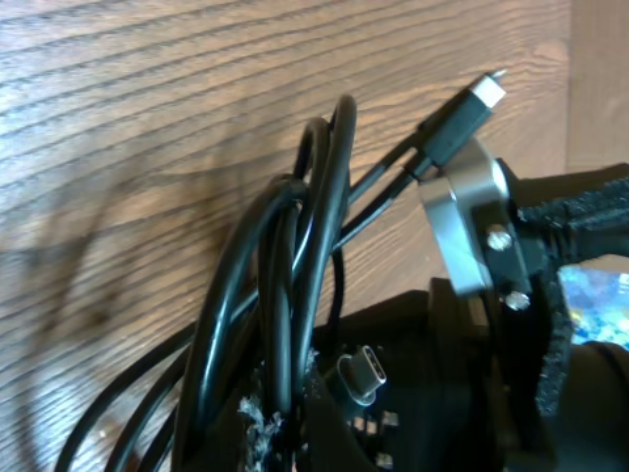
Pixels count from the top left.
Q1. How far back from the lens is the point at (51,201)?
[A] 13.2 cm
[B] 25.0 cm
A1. [A] 13.2 cm

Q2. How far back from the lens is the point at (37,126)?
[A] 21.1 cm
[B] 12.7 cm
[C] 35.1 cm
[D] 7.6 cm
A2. [B] 12.7 cm

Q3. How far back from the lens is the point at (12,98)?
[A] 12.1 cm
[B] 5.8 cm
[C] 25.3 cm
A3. [A] 12.1 cm

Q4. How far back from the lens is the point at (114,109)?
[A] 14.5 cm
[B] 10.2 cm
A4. [A] 14.5 cm

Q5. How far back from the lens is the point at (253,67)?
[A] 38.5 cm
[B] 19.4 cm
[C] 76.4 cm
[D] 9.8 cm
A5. [B] 19.4 cm

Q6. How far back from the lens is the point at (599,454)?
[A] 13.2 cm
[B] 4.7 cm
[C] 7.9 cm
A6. [A] 13.2 cm

